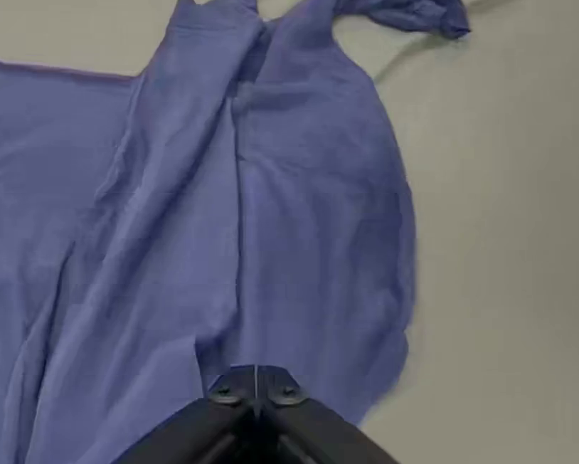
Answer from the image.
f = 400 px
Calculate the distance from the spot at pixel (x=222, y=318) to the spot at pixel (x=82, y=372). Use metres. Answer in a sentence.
As the crow flies, the spot at pixel (x=222, y=318) to the spot at pixel (x=82, y=372) is 0.092 meters.

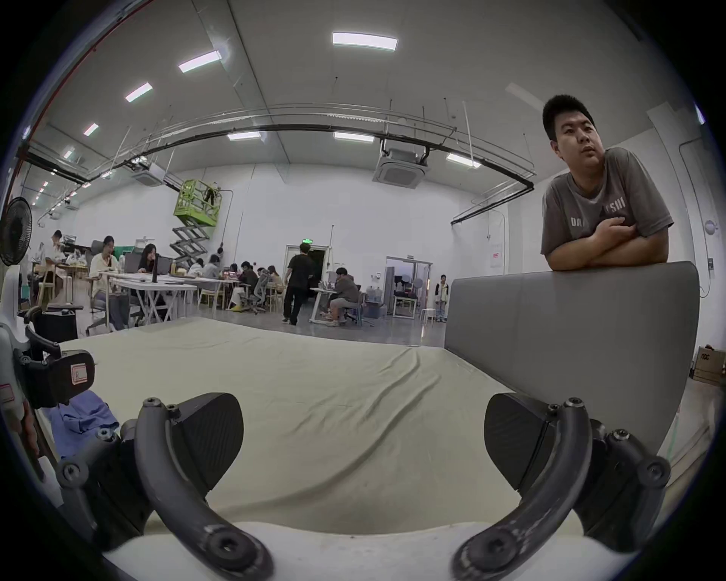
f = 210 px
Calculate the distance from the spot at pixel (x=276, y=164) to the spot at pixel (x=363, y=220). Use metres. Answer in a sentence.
As the crow flies, the spot at pixel (x=276, y=164) to the spot at pixel (x=363, y=220) is 3.510 meters.

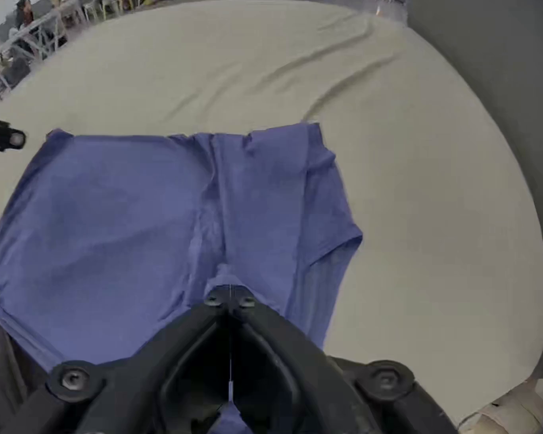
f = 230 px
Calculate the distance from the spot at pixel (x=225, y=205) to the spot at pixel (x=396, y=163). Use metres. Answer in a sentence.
As the crow flies, the spot at pixel (x=225, y=205) to the spot at pixel (x=396, y=163) is 0.261 meters.

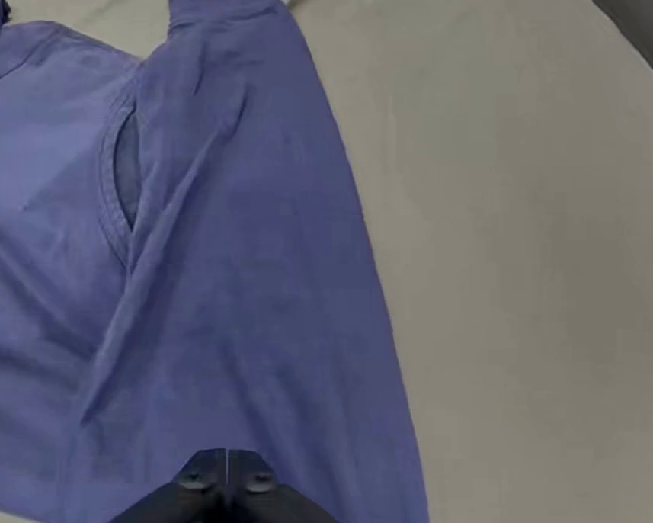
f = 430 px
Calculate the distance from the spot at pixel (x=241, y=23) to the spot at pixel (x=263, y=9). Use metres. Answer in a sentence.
As the crow flies, the spot at pixel (x=241, y=23) to the spot at pixel (x=263, y=9) is 0.030 meters.

